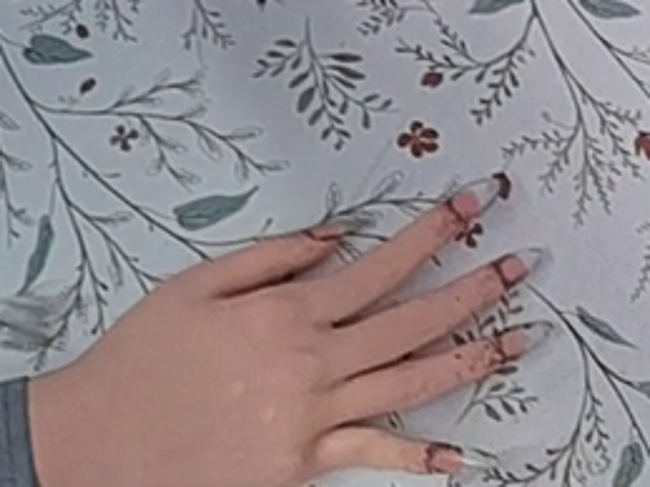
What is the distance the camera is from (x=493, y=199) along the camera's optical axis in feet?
1.139

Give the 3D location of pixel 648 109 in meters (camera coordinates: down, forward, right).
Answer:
(-0.058, 0.368, 0.148)

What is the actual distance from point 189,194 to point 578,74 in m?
0.183

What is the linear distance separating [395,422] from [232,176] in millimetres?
118

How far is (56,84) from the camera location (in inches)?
14.23

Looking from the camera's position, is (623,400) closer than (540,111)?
Yes

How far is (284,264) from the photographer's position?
31.5 cm

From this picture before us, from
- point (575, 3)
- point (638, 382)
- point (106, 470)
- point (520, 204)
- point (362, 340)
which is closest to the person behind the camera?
point (106, 470)

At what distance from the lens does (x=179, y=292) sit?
301mm

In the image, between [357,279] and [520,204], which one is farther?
[520,204]

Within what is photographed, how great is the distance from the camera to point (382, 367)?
11.76 inches

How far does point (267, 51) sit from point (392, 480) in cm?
19.0

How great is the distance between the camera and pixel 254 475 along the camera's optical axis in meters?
0.279

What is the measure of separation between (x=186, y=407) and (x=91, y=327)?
0.209ft

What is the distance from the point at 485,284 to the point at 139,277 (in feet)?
0.432

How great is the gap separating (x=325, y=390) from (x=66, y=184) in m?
0.141

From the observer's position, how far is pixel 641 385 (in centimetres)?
31.8

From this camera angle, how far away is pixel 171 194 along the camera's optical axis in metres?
0.342

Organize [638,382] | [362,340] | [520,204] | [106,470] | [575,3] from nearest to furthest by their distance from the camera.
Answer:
[106,470] < [362,340] < [638,382] < [520,204] < [575,3]

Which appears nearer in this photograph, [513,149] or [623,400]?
[623,400]

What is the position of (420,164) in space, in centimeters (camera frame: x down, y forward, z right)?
(-3.2, 35.2, 4.0)

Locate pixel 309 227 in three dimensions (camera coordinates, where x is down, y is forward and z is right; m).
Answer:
(-0.006, 0.339, -0.006)

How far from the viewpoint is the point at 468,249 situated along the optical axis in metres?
0.337
